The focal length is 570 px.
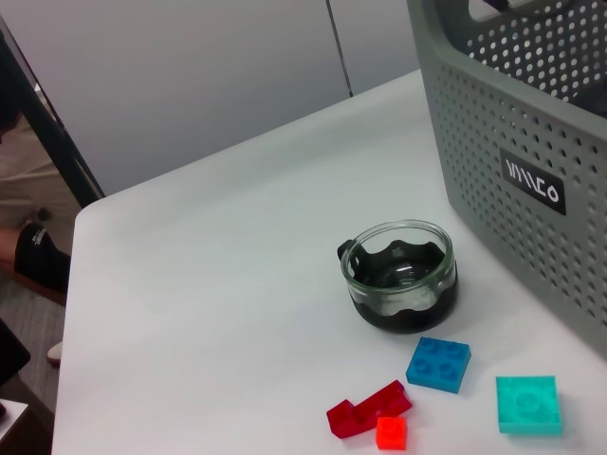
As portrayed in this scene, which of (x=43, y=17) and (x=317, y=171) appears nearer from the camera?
(x=317, y=171)

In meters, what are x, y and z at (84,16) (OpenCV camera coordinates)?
(-0.279, -0.267, 0.722)

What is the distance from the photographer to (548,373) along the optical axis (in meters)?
0.336

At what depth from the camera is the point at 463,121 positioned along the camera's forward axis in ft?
1.221

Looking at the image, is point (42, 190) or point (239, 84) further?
point (42, 190)

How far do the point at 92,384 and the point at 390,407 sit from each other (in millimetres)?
240

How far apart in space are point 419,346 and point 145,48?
57.2cm

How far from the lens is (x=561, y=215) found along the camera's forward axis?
300mm

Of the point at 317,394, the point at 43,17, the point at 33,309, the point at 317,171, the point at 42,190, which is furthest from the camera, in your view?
the point at 33,309

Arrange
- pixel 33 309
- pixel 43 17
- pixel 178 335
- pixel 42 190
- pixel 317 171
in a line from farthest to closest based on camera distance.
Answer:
pixel 33 309
pixel 42 190
pixel 43 17
pixel 317 171
pixel 178 335

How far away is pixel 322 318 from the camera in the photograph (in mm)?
426

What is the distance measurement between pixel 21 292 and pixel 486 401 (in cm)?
204.1

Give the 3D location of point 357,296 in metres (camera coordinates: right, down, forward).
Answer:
(0.032, 0.044, 0.384)

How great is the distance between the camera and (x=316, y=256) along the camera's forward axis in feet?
1.605

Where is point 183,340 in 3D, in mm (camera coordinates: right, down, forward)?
(-99, 87, 454)

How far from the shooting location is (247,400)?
387 mm

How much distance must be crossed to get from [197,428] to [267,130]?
538mm

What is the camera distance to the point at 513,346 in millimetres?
358

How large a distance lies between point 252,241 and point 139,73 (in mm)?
364

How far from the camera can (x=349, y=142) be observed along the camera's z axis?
63.3 cm

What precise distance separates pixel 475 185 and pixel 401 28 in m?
0.475

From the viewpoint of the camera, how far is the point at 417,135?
1.973 ft

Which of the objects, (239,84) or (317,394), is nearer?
(317,394)
